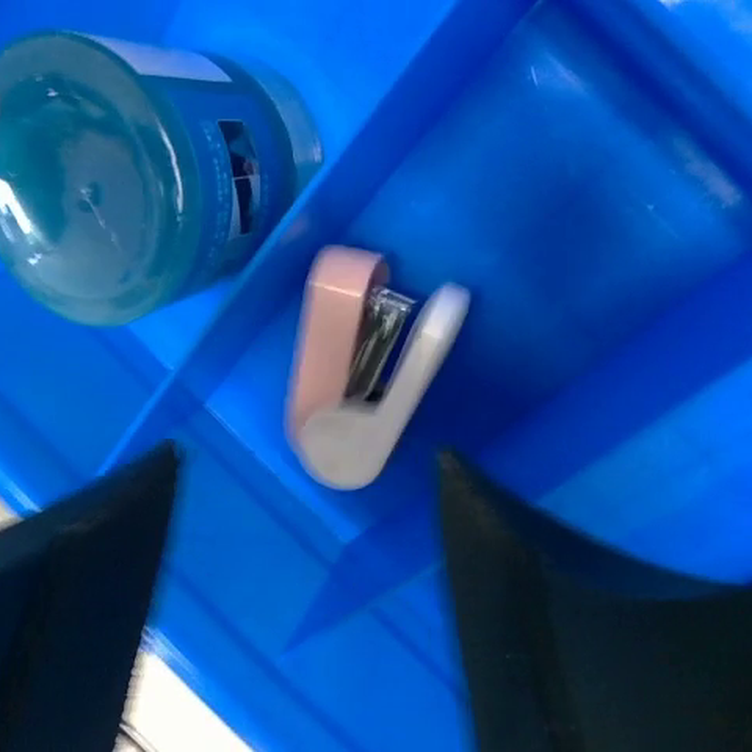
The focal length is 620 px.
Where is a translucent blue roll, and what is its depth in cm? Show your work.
Pixel: (119, 180)
Edges: (112, 324), (159, 49)
Size in the image = √((159 − 112)² + (324 − 49)²) = 279 px
Actual size ≈ 6.3 cm
Depth = focal length × actual size ÷ size in the image = 620 × 6.3 ÷ 279 = 14.0 cm
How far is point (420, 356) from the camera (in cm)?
16.6
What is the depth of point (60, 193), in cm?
13.5
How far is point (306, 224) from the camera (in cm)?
14.7
